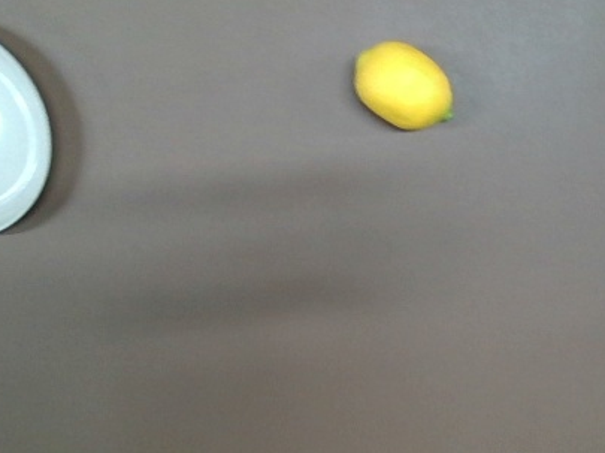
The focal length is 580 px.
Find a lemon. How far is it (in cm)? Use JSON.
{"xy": [407, 88], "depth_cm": 45.8}
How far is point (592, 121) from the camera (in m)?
0.52
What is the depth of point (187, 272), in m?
0.56
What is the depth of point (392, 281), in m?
0.56
